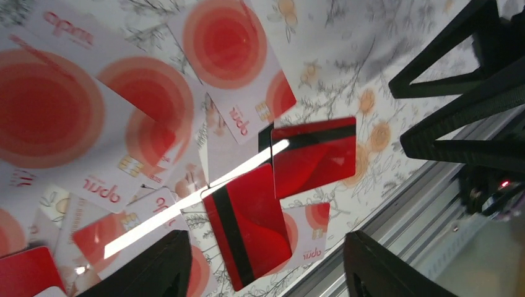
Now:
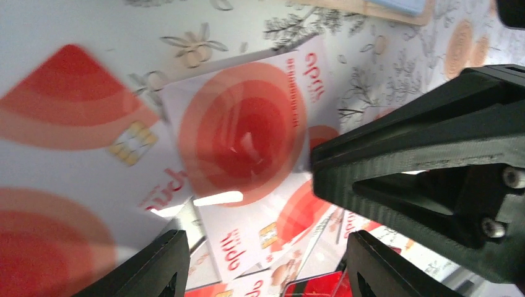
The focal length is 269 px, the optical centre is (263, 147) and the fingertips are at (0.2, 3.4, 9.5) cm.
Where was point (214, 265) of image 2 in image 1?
[94, 204]
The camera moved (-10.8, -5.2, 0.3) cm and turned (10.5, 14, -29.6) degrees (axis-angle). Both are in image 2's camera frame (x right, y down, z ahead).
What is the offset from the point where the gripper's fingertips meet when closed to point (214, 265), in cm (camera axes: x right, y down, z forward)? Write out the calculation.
In image 1: (94, 204)
Lens distortion: small
Corrected for the turn = (94, 204) rotated by (-10.5, -14, 29.6) degrees = (-45, 138)
Parallax in x = -45 - 214 = -259 px
Pixels from centre = -45 - 263 = -308 px
Depth = (focal length * move right - pixels from centre * move ahead) / parallax = (269 * (-10.8) - (-308) * 0.3) / (-259) = (-2905.2 - (-92.4)) / (-259) = -2812.8 / (-259) = 10.9 cm
Right of the camera = (x - centre x) * depth / focal length = (214 - 263) * 10.9 / 269 = -2.0 cm
Down from the camera = (y - centre y) * depth / focal length = (265 - 147) * 10.9 / 269 = 4.8 cm
From the fingertips = (right, down, depth) - fingertips = (-2.0, 4.8, 10.9) - (0.2, 3.4, 9.5) = (-2.2, 1.4, 1.4) cm
Would the fingertips close on that exact spot? maybe
